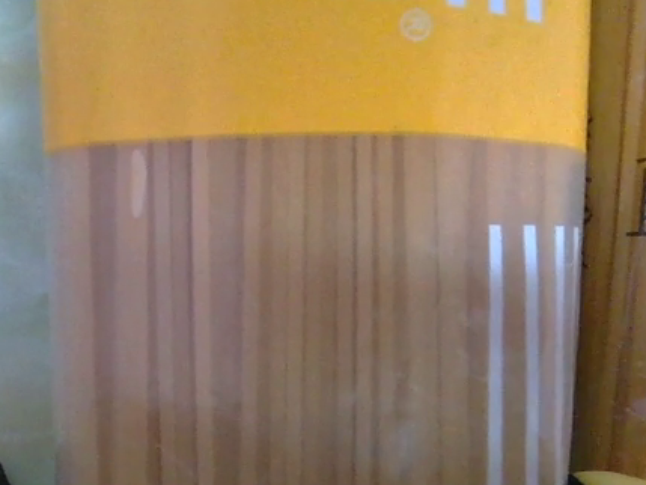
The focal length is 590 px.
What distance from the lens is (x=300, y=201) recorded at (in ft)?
0.235

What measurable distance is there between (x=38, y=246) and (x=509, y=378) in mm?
72

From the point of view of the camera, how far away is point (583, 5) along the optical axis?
0.279 ft

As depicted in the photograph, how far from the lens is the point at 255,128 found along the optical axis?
71 millimetres

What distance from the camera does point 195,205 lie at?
0.071 meters

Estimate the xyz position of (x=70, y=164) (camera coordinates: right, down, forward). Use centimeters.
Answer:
(-3.3, -1.0, 7.4)

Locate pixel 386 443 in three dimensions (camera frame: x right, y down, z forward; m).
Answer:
(0.008, 0.025, 0.073)

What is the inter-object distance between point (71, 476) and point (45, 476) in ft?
0.058

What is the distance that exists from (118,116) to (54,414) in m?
0.048

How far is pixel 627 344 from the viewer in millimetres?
94

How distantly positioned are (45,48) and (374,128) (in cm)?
4.5

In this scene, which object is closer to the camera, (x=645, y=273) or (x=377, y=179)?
(x=377, y=179)

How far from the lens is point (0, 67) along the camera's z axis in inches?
3.48

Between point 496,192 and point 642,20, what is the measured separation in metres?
0.042

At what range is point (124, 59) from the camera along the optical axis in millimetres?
72

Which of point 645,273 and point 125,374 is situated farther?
point 645,273

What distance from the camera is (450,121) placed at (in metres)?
0.075

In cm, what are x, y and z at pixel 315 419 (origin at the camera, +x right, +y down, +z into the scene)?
(-0.1, 2.2, 7.2)

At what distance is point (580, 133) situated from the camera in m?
0.085
